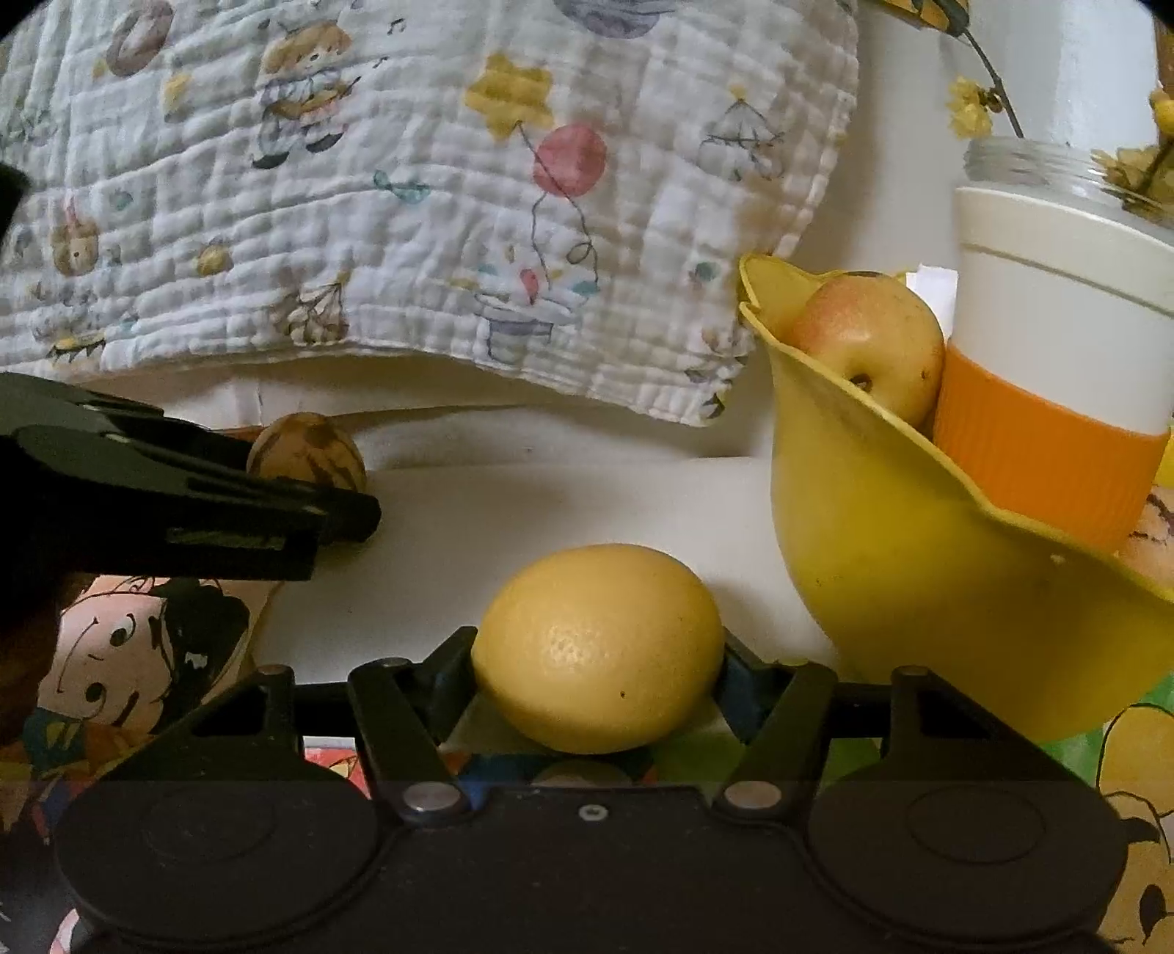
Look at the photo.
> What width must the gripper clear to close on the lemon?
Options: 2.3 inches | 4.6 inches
2.3 inches
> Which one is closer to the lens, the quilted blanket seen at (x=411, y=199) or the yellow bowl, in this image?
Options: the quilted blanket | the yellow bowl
the yellow bowl
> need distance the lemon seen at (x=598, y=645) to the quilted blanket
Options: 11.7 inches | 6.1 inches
6.1 inches
